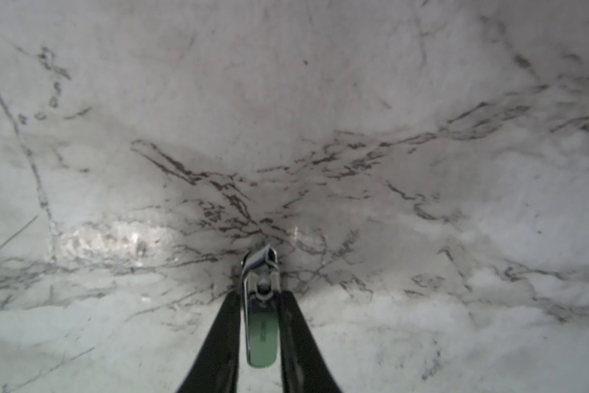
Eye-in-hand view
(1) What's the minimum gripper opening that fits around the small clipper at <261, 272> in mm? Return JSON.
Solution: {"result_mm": 12}
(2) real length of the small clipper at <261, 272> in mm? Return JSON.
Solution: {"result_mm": 40}
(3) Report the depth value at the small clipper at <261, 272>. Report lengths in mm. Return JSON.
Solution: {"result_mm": 89}
